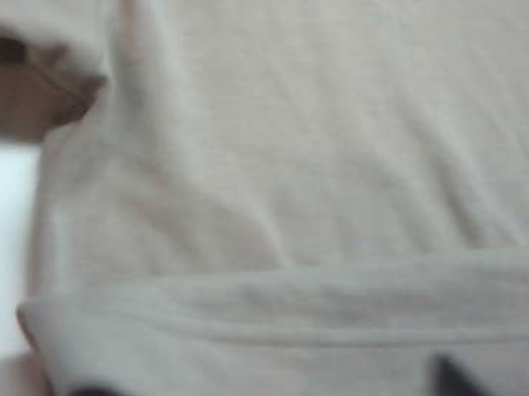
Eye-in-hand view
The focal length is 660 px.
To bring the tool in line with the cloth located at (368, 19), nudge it right.
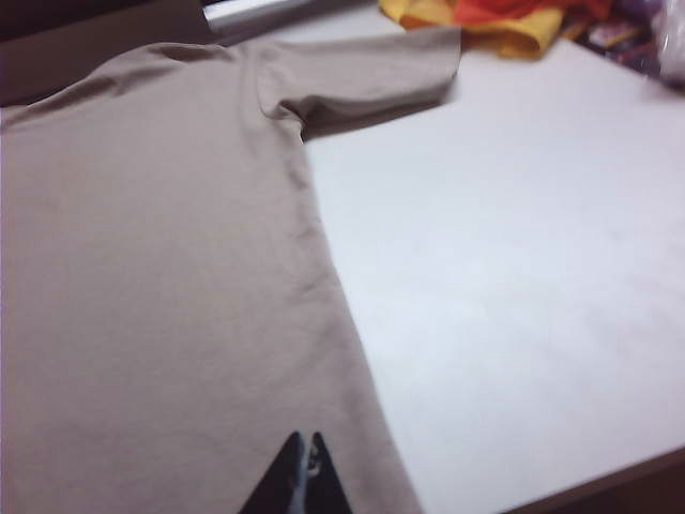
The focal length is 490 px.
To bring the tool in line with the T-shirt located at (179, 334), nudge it left.
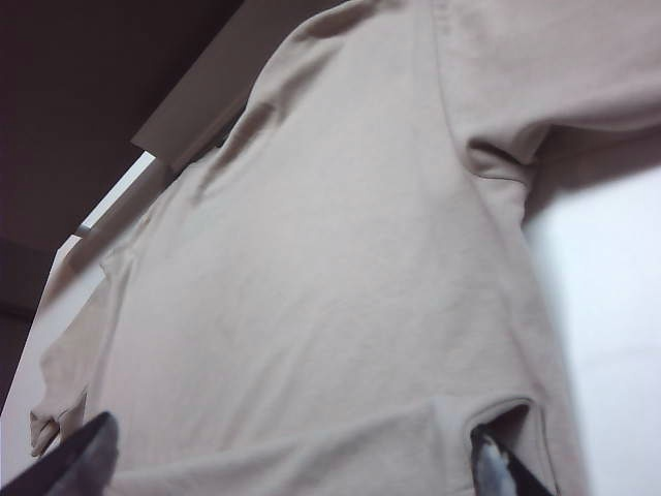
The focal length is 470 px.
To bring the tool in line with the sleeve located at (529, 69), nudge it right.
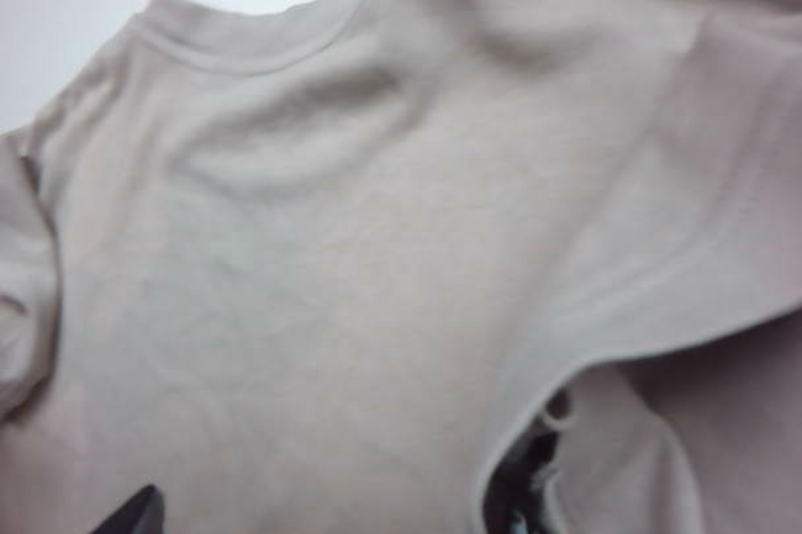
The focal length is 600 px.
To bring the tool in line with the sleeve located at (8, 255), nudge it left.
